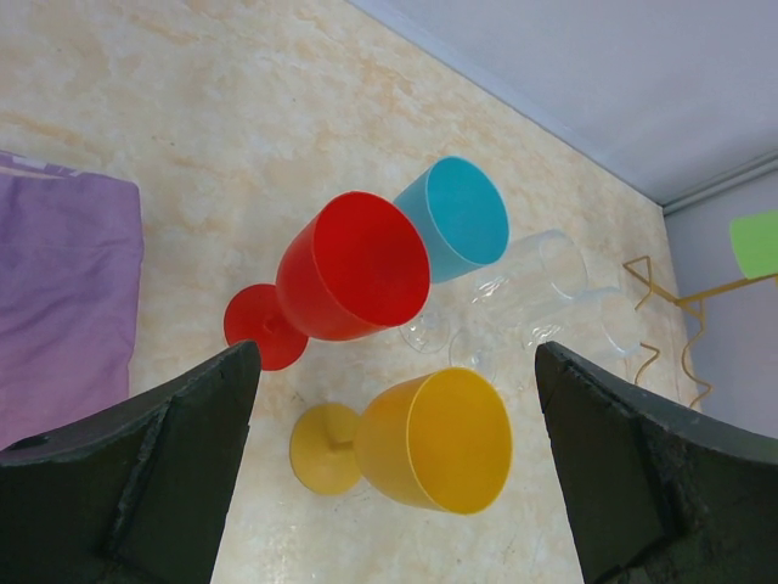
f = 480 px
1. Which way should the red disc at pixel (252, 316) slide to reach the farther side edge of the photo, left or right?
Right.
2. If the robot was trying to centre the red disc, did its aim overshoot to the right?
Yes.
